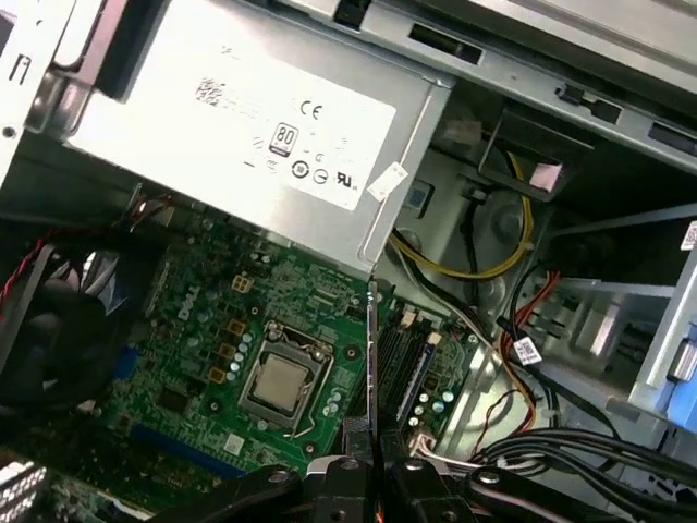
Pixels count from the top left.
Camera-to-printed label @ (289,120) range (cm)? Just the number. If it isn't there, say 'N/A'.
16.5
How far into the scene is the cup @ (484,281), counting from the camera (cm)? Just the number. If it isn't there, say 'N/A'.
N/A
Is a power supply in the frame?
yes
